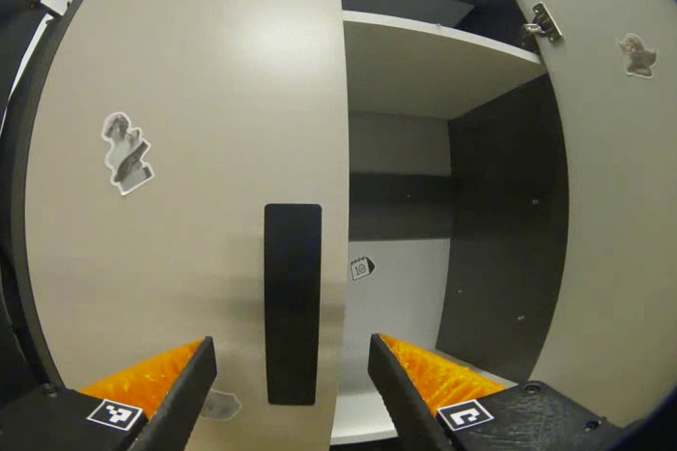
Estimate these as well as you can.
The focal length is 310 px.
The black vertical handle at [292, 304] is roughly 2.9cm across.
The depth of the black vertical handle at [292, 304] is 15.5cm.
